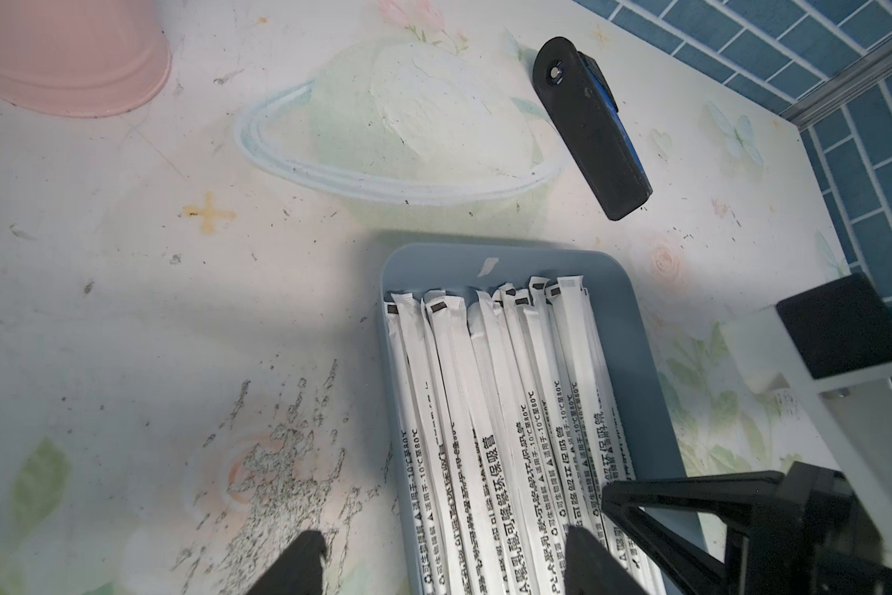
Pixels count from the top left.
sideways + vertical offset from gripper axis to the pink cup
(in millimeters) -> 165 mm left, 121 mm up
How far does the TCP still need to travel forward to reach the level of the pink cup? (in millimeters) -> 129 mm
